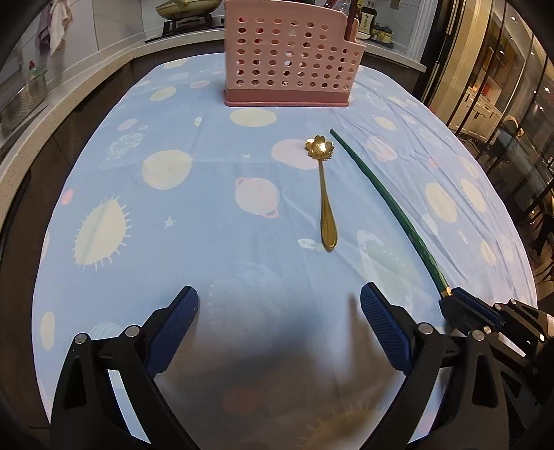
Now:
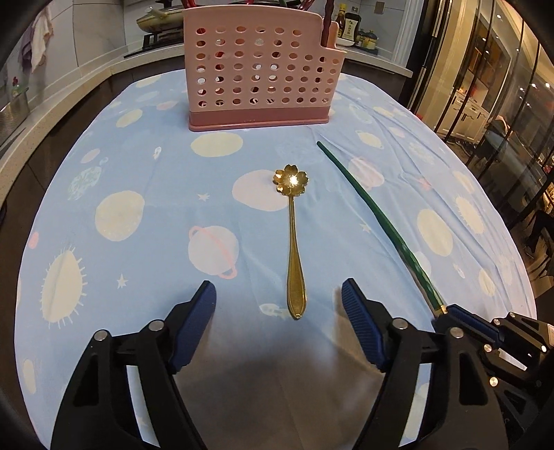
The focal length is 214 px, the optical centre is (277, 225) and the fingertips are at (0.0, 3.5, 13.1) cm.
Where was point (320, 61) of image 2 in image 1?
[343, 52]
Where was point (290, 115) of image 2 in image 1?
[315, 98]
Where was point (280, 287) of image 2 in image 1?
[315, 226]
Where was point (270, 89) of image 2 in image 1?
[299, 74]
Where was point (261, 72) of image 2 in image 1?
[293, 58]
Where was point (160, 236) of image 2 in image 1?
[209, 184]
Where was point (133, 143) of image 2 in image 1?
[172, 113]
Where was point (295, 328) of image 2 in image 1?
[329, 259]
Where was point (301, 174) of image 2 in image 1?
[328, 143]
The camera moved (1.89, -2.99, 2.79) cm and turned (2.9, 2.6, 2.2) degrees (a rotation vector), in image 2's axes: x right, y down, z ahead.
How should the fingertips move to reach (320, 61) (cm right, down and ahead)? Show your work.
Match in image 1: (343, 52)
Lens distortion: too large to triangulate
Depth by eye ≈ 18.5 cm
Right of the camera ≈ 4.8 cm
Down from the camera ≈ -18.5 cm
From the fingertips = (right, down, depth) - fingertips = (4.8, -18.5, 18.5) - (0.0, 3.5, 13.1) = (4.8, -22.0, 5.4) cm
Between the fingers? no
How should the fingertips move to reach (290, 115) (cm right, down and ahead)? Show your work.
Match in image 1: (315, 98)
Lens distortion: too large to triangulate
Depth by eye ≈ 23.7 cm
Right of the camera ≈ 1.6 cm
Down from the camera ≈ -13.4 cm
From the fingertips = (right, down, depth) - fingertips = (1.6, -13.4, 23.7) - (0.0, 3.5, 13.1) = (1.6, -16.9, 10.6) cm
Between the fingers? no
